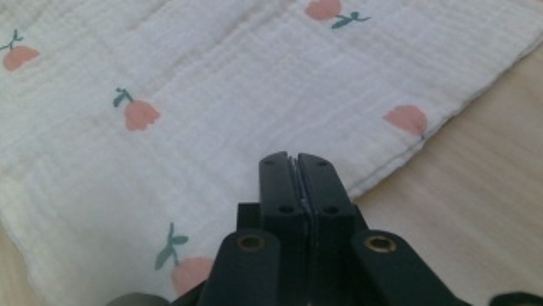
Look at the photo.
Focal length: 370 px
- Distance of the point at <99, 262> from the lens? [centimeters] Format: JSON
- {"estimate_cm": 11.6}
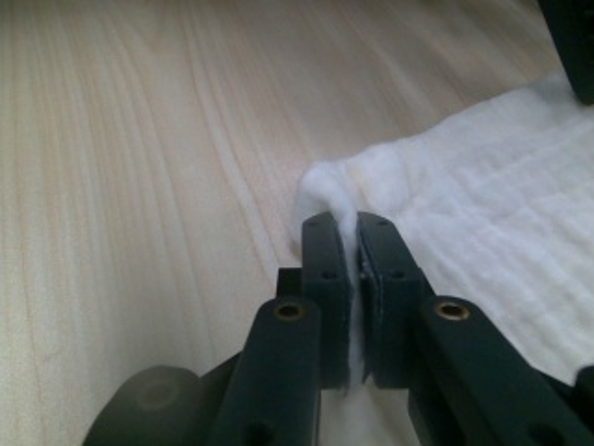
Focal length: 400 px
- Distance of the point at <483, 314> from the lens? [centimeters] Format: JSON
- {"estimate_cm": 6.6}
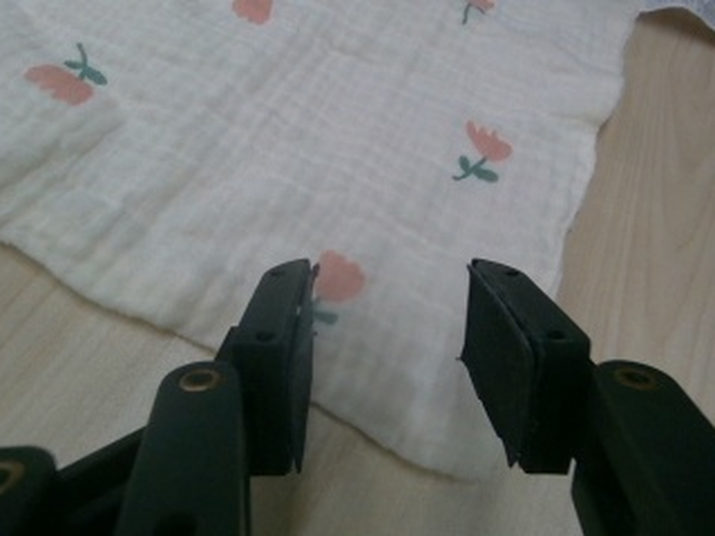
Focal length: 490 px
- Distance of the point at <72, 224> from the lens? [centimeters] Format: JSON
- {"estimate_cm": 12.4}
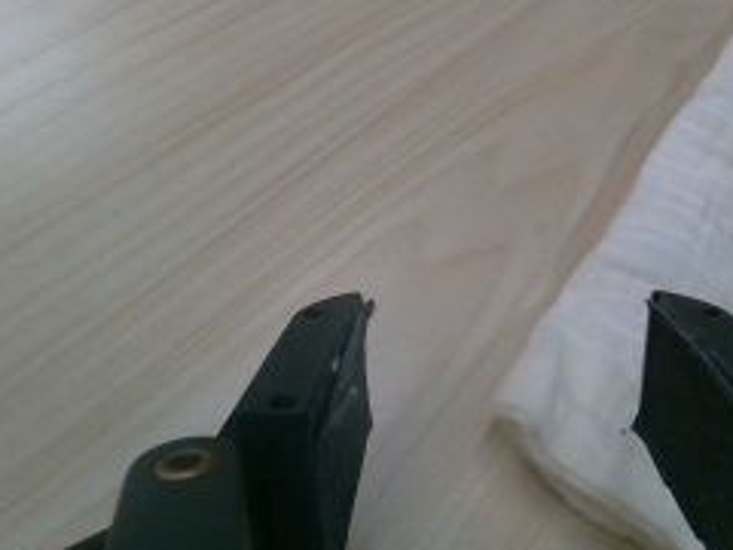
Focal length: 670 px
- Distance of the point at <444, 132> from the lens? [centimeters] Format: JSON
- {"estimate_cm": 19.7}
